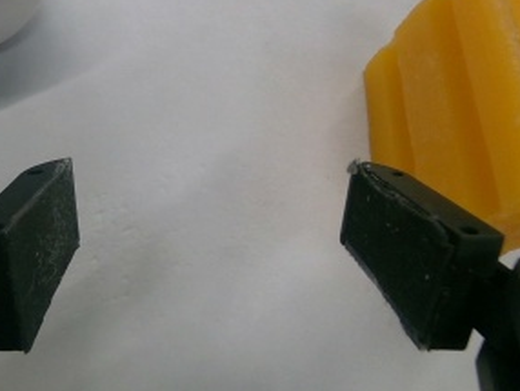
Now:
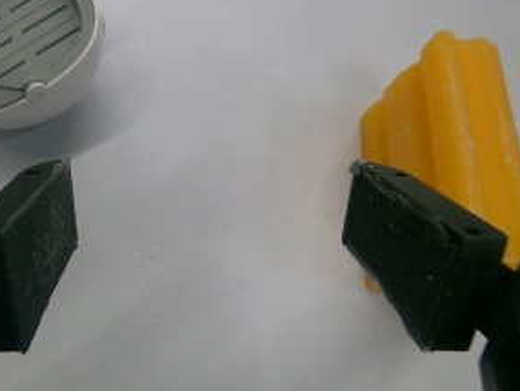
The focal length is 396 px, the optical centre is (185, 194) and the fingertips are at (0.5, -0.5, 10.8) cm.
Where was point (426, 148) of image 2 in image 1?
[460, 81]
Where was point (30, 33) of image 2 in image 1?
out of view
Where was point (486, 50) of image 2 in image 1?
out of view
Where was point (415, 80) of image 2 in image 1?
[440, 8]
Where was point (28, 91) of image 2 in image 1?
out of view
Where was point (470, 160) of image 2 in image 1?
out of view
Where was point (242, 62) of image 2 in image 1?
[227, 2]
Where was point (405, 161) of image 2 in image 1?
[430, 103]
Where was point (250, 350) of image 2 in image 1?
[239, 336]
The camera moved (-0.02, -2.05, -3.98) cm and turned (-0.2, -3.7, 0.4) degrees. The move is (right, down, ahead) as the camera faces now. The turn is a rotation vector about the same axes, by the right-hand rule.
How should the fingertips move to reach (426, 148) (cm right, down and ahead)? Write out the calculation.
In image 1: (460, 81)
Lens distortion: small
Corrected for the turn = (460, 81) rotated by (0.2, 3.7, -0.4) degrees = (499, 72)
Disparity in y = 72 - 148 = -76 px
Pixels from centre = 72 - 194 = -122 px
Depth = (focal length * move down - pixels from centre * move ahead) / disparity = (396 * (-2.05) - (-122) * (-3.98)) / (-76) = (-811.8 - 485.56) / (-76) = -1297.36 / (-76) = 17.1 cm
Right of the camera = (x - centre x) * depth / focal length = (426 - 185) * 17.1 / 396 = 10.4 cm
Down from the camera = (y - centre y) * depth / focal length = (148 - 194) * 17.1 / 396 = -2.0 cm
From the fingertips = (right, down, depth) - fingertips = (10.4, -2.0, 17.1) - (0.5, -0.5, 10.8) = (9.9, -1.5, 6.3) cm
Would closing now pinch that exact spot? no
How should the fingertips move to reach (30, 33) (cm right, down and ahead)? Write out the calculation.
In image 1: out of view, so can't triangulate
Estimated depth ≈ 19.6 cm
Right of the camera ≈ -7.8 cm
Down from the camera ≈ -8.1 cm
From the fingertips = (right, down, depth) - fingertips = (-7.8, -8.1, 19.6) - (0.5, -0.5, 10.8) = (-8.3, -7.6, 8.8) cm
Would closing now pinch that exact spot? no
